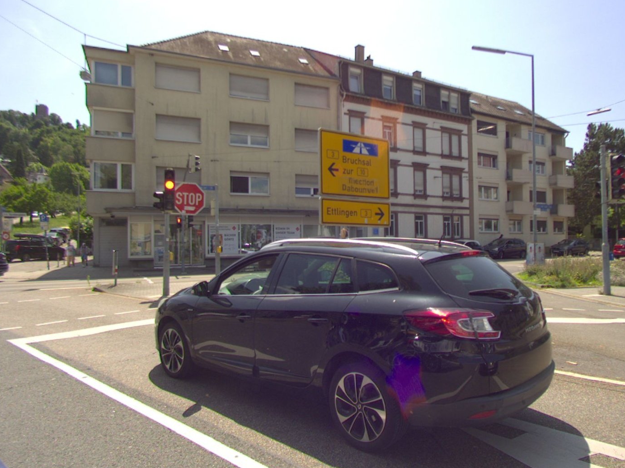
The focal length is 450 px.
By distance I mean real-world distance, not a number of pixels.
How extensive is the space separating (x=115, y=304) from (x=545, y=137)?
1690 inches

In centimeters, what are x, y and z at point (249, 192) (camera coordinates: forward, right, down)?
(3317, -456, -299)

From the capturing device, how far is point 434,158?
115 feet

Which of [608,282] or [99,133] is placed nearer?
[608,282]

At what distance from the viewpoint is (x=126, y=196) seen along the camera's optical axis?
26.6m

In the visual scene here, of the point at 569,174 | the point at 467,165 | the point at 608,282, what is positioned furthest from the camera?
the point at 569,174

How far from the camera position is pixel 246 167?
28.4m

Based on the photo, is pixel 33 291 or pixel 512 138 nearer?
pixel 33 291

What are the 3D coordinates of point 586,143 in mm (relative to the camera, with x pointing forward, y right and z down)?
(52604, 33222, -10684)

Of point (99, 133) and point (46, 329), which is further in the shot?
point (99, 133)

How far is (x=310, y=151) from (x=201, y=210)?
59.3ft

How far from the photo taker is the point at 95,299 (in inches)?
488

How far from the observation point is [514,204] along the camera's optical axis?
126 feet

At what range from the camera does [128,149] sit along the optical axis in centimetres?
2677

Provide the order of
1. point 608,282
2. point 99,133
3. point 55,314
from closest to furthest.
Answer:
point 55,314, point 608,282, point 99,133

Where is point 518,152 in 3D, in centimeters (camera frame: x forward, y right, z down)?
(3938, 1855, -711)

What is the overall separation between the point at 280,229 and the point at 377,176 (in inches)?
794

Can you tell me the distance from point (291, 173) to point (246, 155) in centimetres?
309

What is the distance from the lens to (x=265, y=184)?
3234 cm

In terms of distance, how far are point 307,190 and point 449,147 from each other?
1237 cm

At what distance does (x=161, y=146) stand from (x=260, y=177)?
6062 millimetres

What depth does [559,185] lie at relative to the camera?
41.7 metres

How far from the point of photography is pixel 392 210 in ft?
29.3
